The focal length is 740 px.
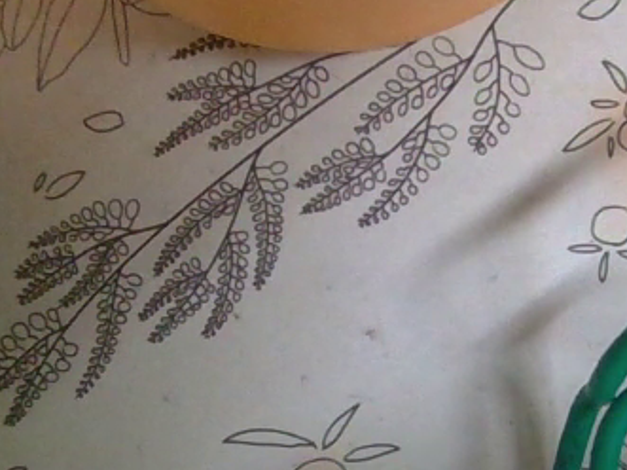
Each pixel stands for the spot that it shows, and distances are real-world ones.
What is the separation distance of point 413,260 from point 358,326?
0.038ft

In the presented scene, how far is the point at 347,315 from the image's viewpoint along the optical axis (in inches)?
3.85

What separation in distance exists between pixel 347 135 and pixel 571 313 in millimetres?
38

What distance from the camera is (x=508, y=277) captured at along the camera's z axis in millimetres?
96

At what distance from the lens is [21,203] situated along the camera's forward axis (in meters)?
0.11

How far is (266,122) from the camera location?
10.4cm

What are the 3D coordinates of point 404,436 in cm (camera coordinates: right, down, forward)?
(1.2, 2.6, 9.4)

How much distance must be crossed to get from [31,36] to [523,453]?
3.51 inches

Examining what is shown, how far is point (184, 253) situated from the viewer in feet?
0.34

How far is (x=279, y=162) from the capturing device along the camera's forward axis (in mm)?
102

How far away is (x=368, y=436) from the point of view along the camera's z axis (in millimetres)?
95

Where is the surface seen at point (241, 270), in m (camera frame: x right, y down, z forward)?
(-0.009, 0.005, 0.101)

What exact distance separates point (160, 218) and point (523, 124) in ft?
0.17

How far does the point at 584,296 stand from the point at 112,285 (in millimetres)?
63

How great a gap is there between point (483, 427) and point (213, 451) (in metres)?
0.04

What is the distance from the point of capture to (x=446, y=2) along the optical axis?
94 mm

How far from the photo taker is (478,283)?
0.315 feet

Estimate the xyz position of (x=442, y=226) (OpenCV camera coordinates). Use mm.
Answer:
(17, -1, 98)
